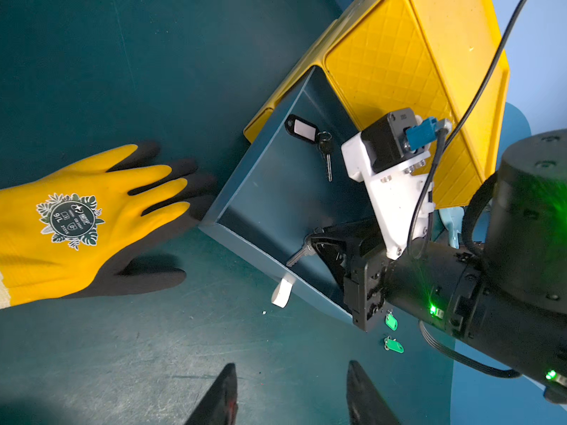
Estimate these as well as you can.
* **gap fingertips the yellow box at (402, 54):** 194 mm
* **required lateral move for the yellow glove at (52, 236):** left
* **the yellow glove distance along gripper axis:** 96 mm
